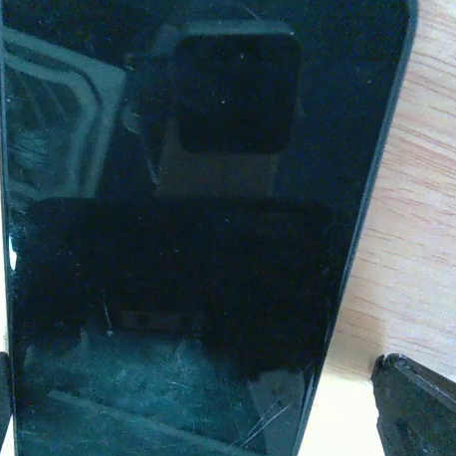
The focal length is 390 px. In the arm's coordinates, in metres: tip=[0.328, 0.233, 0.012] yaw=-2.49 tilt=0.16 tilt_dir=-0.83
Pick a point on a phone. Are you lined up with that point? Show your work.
Phone: pixel (190, 143)
Spot straight below the gripper: (191, 374)
Offset right in the picture: about 0.000 m
Offset up in the picture: about 0.056 m
Picture right, in the arm's axes = (cos(yaw), sin(yaw)) = (cos(-2.49), sin(-2.49)) = (-0.795, -0.606)
Picture up, in the arm's axes = (-sin(yaw), cos(yaw)) = (0.606, -0.795)
Move = offset right * picture right + offset up * picture up = 0.000 * (-0.795, -0.606) + 0.056 * (0.606, -0.795) = (0.034, -0.045) m
New position = tip + move = (0.328, 0.233) + (0.034, -0.045) = (0.362, 0.188) m
Distance to move = sqrt(0.034^2 + (-0.045)^2) = 0.056 m
Lined up (within 0.02 m)? 0.056 >= 0.02, so no
